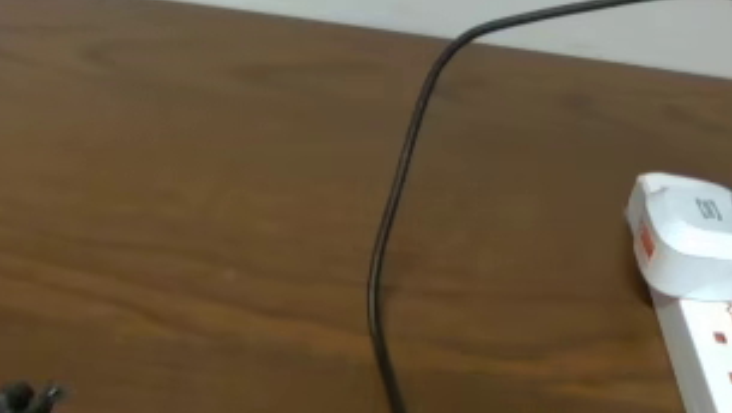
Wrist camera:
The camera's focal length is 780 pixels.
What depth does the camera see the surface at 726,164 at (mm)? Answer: That's 478 millimetres.
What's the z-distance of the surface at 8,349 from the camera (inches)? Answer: Looks like 12.5 inches.
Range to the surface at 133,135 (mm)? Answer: 450 millimetres.
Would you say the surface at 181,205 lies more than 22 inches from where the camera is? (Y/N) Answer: N
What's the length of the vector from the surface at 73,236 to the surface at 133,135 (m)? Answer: It comes to 0.094 metres.
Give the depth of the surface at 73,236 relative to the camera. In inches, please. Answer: Depth: 14.7 inches.
